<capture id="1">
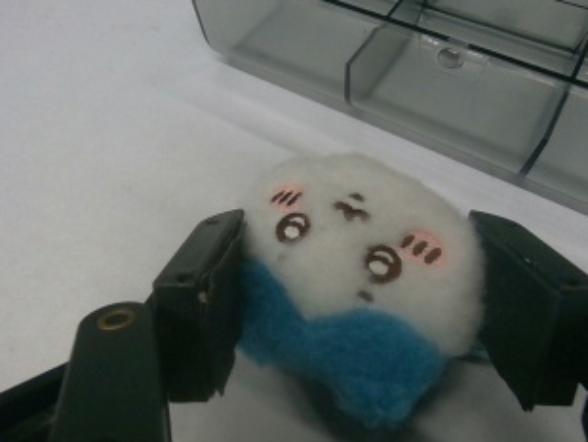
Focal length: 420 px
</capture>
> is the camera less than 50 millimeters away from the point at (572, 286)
No
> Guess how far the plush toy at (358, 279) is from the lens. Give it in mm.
72
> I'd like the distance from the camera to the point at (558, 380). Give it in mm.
67
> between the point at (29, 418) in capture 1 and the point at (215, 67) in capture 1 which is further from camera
point at (215, 67) in capture 1
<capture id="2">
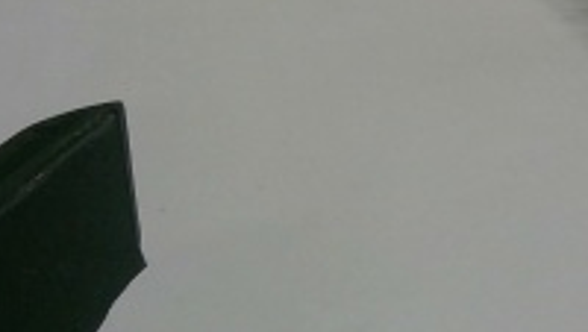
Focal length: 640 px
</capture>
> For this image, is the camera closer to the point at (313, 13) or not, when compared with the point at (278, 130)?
No
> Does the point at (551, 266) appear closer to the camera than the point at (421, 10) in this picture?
Yes
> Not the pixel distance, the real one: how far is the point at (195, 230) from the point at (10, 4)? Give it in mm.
214
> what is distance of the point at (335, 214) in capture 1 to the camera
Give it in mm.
77
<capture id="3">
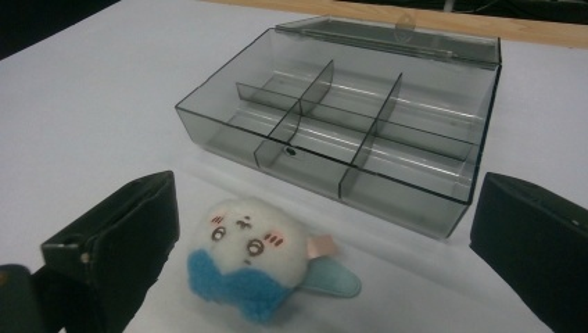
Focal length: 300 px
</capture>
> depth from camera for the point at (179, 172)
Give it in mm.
223
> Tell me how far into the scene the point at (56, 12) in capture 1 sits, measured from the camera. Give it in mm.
194
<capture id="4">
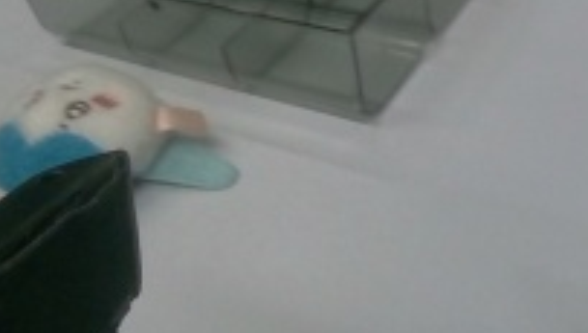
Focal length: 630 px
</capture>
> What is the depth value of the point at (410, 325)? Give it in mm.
177
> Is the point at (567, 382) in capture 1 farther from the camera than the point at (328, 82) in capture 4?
No
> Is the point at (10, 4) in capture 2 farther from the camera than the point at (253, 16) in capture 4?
Yes
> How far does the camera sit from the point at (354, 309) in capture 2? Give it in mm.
219
